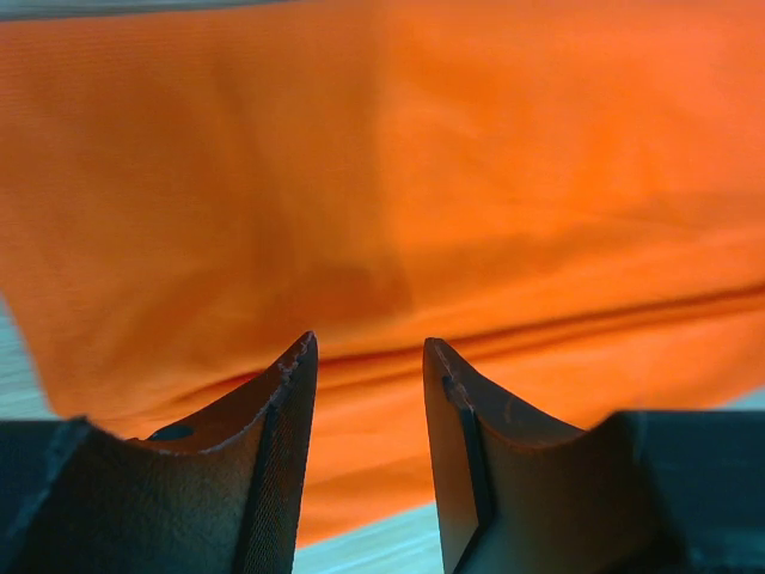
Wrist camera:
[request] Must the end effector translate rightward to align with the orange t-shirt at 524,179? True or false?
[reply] True.
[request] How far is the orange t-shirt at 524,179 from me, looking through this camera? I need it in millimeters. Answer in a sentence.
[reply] The scene depth at the orange t-shirt at 524,179 is 168 mm.
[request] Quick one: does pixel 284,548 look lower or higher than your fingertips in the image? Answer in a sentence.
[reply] In the image, pixel 284,548 appears lower than the fingertips.
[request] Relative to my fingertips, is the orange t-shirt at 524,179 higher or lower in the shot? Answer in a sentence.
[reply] The orange t-shirt at 524,179 is higher in the shot.
